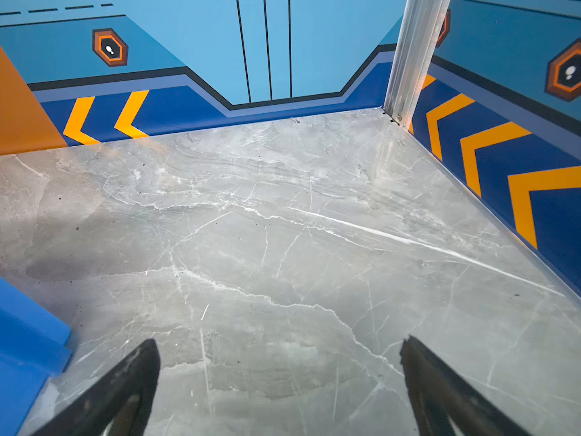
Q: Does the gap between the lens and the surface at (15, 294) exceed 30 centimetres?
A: no
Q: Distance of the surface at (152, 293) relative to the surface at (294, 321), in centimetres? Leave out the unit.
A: 12.0
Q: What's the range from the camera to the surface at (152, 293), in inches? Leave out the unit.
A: 8.0
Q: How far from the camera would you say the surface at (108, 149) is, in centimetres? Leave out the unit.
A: 35.6
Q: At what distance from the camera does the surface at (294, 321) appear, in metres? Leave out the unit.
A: 0.186
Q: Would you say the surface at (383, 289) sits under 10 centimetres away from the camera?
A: no
